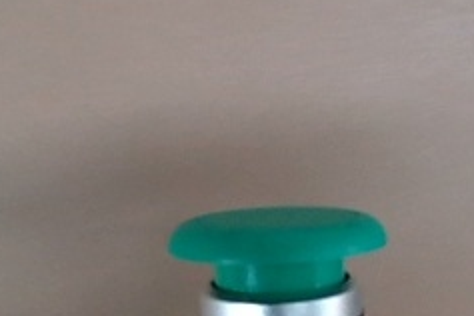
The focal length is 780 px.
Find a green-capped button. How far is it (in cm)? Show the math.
Position in the image: (273, 255)
Endpoints: (173, 254), (367, 254)
Apparent span = 367 - 173 = 194 px
True span ~ 3.4 cm
Distance = focal length * true span / apparent span = 780 * 3.4 / 194 = 13.7 cm
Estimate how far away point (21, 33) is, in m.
0.256
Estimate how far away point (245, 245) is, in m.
0.132
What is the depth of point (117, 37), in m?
0.256
